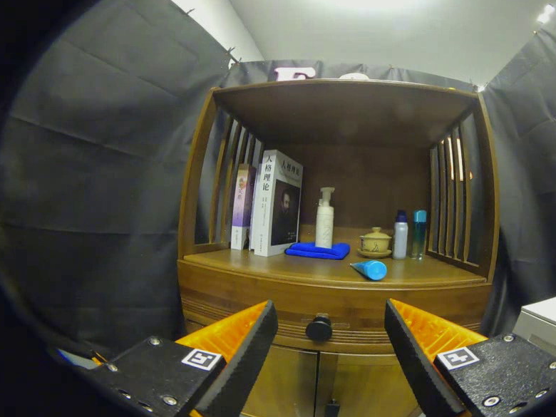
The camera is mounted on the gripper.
Where in the image do you see the white pump bottle, and how far from the camera (in centimetres)?
(x=325, y=217), 57.6 centimeters
Find a folded blue cloth. Give the pixel, then the depth in centimetres.
(x=317, y=251), 52.0 centimeters
The wooden cabinet located at (x=335, y=296) and pixel (x=205, y=115): distance?
43.9 centimeters.
